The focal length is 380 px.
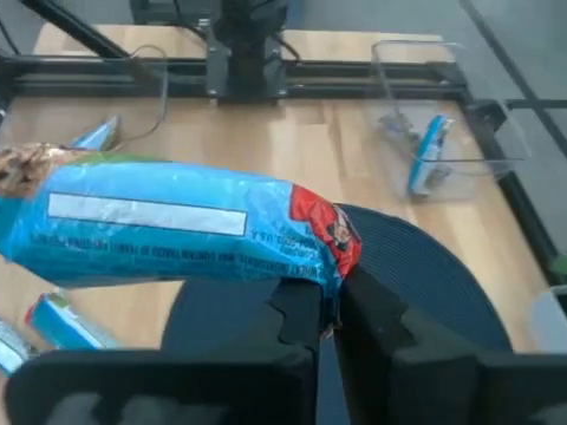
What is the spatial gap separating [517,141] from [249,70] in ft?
1.269

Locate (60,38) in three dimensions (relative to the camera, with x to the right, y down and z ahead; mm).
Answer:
(-375, -294, 636)

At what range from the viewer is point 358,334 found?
7.1 cm

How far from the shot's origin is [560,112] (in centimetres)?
195.3

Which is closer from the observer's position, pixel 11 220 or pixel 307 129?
pixel 11 220

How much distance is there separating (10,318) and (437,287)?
0.478 metres

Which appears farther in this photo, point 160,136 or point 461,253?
point 160,136

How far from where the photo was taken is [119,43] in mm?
650

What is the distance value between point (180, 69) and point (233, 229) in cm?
59.1

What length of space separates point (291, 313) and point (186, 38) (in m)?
0.714

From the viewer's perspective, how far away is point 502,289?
469 millimetres

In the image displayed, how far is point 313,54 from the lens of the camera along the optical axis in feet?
2.240

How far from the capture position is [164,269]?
0.300 feet

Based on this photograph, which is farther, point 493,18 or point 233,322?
point 493,18

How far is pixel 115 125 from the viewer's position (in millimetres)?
514

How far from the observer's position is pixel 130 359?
3.4cm

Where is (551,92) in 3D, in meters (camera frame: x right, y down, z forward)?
(1.468, -0.658, 2.053)

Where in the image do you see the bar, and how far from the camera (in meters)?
[144,224], 0.089 meters
